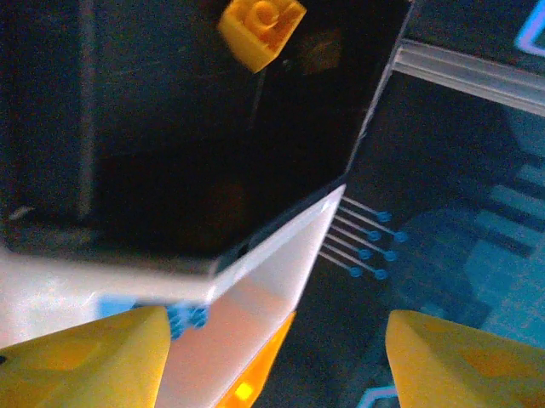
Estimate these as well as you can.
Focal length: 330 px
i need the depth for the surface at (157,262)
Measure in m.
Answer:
0.103 m or so.
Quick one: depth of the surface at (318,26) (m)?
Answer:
I'd say 0.184 m.
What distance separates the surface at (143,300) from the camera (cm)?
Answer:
The depth is 10.8 cm.
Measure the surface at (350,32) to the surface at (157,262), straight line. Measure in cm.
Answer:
15.5 cm
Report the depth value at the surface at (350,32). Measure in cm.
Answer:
That's 17.8 cm.
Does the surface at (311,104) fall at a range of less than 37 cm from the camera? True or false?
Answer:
True.
